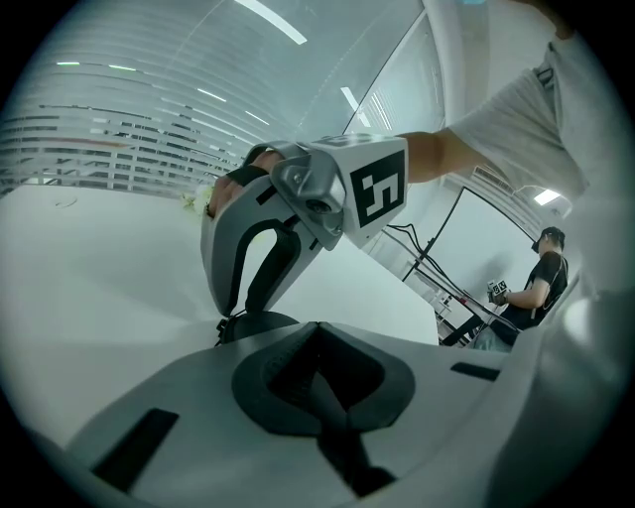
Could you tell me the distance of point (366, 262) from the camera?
545 mm

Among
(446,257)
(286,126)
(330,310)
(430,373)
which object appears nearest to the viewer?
(430,373)

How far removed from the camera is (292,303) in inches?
8.53

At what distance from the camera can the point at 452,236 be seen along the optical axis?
200.9 centimetres

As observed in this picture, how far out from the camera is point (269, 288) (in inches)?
4.92

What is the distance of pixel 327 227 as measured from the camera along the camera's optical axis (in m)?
0.124

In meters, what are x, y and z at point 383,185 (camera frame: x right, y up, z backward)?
(0.048, 0.050, -0.101)

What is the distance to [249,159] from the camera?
114mm

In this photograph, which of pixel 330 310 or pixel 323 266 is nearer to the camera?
pixel 330 310

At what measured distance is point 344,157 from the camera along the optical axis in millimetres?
79

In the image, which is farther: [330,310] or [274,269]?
[330,310]

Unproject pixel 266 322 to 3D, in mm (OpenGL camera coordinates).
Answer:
(-47, -63, -123)

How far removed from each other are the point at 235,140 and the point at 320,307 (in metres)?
0.418

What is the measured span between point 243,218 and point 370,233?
0.103 meters

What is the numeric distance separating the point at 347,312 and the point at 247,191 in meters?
0.250

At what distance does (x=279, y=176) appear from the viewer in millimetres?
83

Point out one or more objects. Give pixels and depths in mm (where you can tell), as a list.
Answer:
- person (541,283)
- case (253,325): 119 mm
